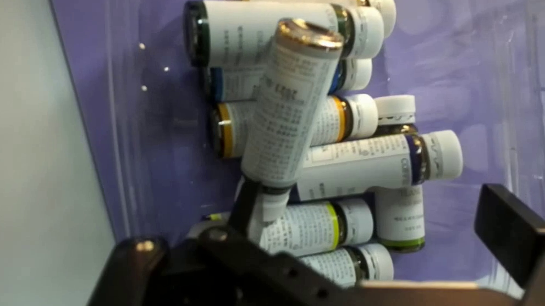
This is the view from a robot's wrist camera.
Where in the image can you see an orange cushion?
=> Not visible.
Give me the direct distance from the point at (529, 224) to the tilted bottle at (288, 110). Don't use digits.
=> Eight centimetres.
